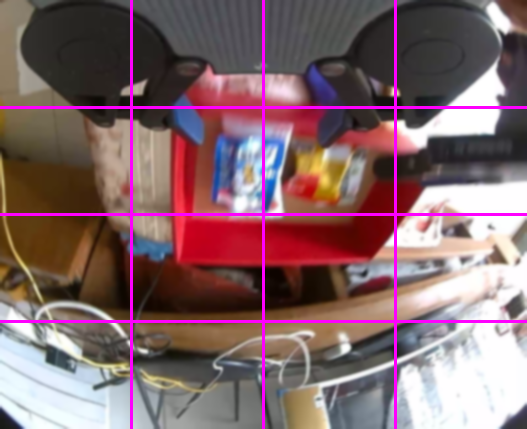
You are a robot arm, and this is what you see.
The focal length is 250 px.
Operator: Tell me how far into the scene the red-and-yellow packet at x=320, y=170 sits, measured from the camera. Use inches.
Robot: 10.4 in.
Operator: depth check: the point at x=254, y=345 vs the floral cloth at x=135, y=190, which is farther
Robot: The point at x=254, y=345.
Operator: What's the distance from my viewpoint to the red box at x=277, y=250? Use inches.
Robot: 12.5 in.
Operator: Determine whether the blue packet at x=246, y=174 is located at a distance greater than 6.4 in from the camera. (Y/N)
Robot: Y.
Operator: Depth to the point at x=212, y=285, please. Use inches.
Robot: 15.0 in.
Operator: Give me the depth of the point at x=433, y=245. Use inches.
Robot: 17.3 in.
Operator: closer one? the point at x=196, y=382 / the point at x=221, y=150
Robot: The point at x=221, y=150.
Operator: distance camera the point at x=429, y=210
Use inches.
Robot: 15.4 in.
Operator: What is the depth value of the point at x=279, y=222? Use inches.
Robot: 13.8 in.
